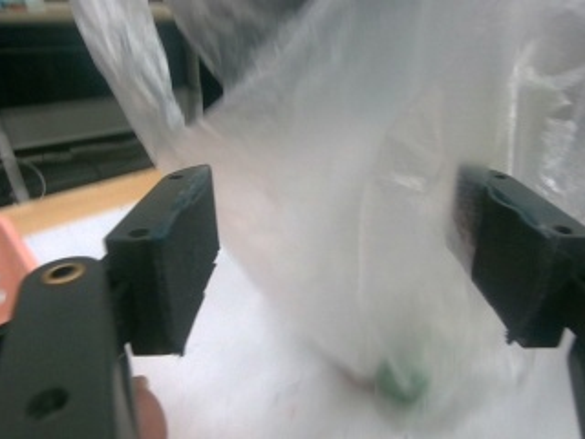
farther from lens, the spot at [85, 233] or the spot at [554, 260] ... spot at [85, 233]
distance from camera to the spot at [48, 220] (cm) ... 43
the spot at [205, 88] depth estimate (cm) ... 180
